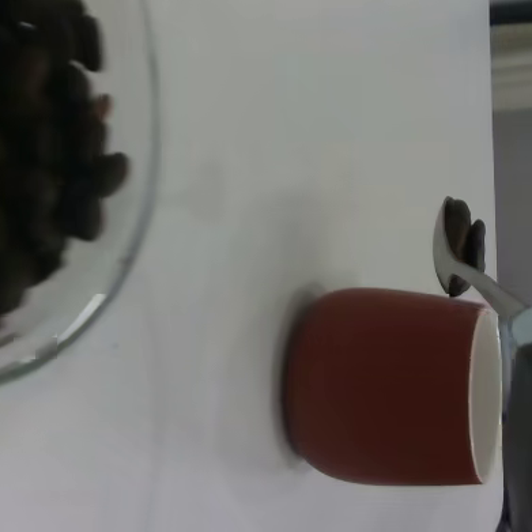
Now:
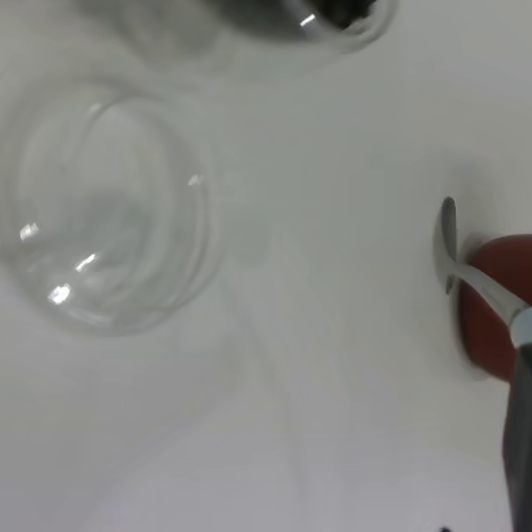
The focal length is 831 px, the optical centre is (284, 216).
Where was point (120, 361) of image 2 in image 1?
out of view
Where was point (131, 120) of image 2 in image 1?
out of view
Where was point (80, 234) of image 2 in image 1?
out of view
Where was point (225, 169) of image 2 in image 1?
out of view
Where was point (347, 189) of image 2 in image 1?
[110, 343]
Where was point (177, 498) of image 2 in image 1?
out of view
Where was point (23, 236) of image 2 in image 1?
out of view
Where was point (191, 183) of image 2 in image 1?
out of view
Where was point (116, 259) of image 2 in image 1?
out of view
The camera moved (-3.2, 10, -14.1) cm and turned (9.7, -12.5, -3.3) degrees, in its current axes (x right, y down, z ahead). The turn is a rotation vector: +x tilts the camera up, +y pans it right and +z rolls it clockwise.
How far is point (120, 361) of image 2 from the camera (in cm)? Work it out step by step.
Match in image 1: out of view, so can't triangulate
Depth by eye: about 28.6 cm
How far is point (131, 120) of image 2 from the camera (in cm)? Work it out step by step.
Match in image 1: out of view, so can't triangulate
Depth by eye: about 29.7 cm
